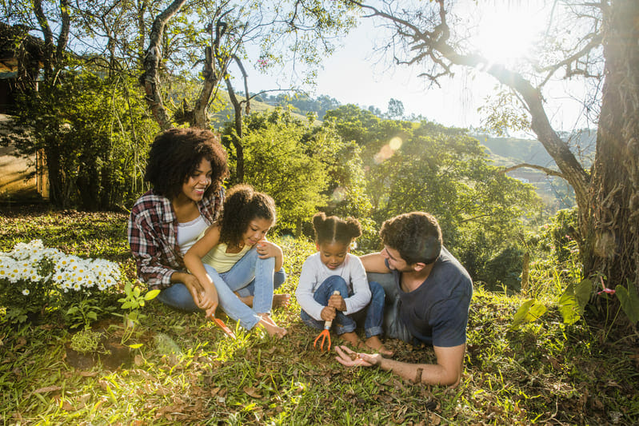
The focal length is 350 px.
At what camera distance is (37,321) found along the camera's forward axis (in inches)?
103

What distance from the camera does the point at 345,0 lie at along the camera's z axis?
6.35 meters

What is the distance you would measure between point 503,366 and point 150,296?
9.04 ft

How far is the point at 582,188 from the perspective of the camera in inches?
151

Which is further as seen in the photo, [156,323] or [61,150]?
[61,150]

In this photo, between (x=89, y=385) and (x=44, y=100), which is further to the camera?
(x=44, y=100)

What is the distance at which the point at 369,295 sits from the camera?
2.79m

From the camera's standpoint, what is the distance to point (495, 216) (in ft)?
71.5

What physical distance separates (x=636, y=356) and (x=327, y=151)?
11.9m

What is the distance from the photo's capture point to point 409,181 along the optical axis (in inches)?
817

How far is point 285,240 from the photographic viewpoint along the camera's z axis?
7602 millimetres

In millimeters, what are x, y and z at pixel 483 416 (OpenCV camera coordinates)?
(1045, 1300, 2209)

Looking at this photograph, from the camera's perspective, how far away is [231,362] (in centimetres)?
244

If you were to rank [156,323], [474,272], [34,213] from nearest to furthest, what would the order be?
[156,323], [34,213], [474,272]

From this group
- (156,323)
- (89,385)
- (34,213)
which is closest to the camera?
(89,385)

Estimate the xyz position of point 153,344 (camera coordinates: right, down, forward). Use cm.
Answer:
(-123, 98, 258)

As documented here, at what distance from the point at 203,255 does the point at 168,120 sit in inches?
93.5

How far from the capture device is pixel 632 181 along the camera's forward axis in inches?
122

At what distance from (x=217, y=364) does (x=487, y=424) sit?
1789mm

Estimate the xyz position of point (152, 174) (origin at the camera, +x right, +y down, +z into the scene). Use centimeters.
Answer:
(-145, -33, 300)

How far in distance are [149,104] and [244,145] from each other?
5149mm

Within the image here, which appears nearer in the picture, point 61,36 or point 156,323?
point 156,323

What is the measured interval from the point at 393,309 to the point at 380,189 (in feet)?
66.8
